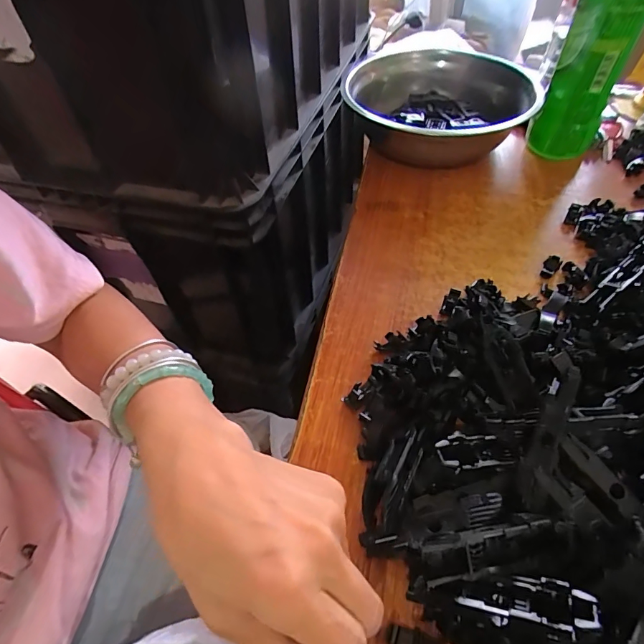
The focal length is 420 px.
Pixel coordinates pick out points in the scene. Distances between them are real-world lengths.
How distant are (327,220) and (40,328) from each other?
1.751ft

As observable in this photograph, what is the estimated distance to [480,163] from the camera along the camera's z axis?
17.30 inches

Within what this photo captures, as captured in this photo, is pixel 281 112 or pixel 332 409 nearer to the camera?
pixel 332 409

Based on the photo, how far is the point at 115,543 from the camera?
325 mm

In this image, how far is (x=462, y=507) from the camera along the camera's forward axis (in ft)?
0.676

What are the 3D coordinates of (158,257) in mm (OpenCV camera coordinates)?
(-188, -75, 479)

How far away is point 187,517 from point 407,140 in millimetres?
373

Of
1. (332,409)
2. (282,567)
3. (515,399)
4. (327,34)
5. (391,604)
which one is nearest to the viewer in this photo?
(282,567)

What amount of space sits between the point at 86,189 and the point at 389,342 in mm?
349

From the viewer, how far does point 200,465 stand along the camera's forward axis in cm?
18.6

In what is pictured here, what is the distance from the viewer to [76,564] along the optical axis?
293mm

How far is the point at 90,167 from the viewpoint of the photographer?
403mm

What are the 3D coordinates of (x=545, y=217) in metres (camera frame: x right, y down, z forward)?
(0.208, -0.097, 0.388)

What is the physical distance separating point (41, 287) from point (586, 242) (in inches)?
16.28

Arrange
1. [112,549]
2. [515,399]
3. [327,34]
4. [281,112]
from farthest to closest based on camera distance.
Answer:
[327,34] > [281,112] > [112,549] > [515,399]

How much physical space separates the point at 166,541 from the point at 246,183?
1.063 feet

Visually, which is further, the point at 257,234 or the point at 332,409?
the point at 257,234

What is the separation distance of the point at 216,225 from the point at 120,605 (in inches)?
12.99

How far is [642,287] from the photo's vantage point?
0.279 meters

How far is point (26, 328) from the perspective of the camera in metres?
0.259

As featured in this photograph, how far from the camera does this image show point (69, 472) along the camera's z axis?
33.4 centimetres

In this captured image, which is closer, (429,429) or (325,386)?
(429,429)

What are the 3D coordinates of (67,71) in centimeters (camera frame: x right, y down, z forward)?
(-22.2, -21.9, 36.5)
